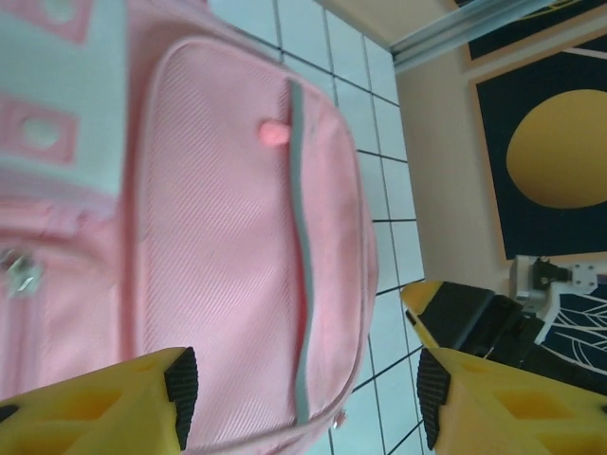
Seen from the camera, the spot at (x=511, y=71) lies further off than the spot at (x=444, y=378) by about 53 centimetres.
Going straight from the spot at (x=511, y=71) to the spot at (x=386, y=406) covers 56 centimetres.
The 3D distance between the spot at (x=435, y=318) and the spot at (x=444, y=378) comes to 22 centimetres.
